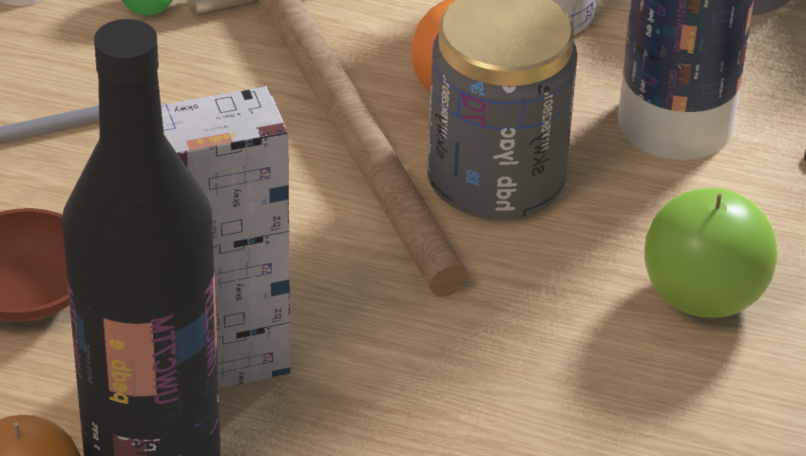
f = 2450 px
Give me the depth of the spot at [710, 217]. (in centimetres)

142cm.

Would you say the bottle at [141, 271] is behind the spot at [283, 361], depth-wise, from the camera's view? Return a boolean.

False

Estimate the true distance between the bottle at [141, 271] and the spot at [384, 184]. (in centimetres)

32cm.

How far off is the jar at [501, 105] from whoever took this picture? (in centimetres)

145cm.

